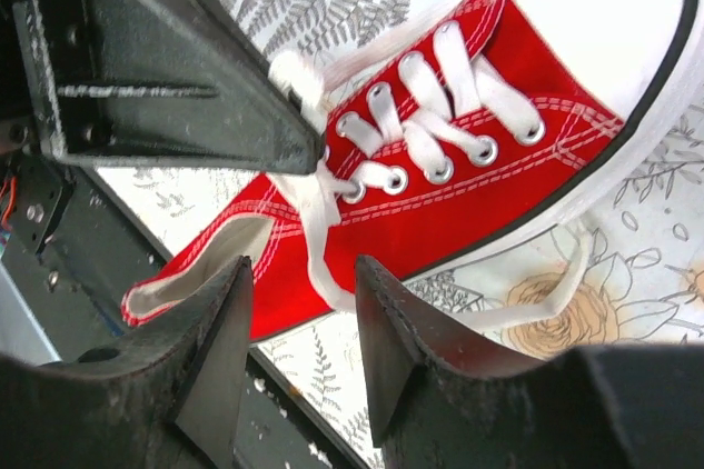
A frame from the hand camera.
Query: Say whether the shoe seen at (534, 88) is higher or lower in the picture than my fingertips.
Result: higher
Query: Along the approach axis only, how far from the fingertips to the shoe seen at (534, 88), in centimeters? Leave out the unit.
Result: 5.3
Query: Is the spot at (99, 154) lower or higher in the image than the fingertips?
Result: higher
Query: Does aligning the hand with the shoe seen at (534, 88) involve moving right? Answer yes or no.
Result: yes
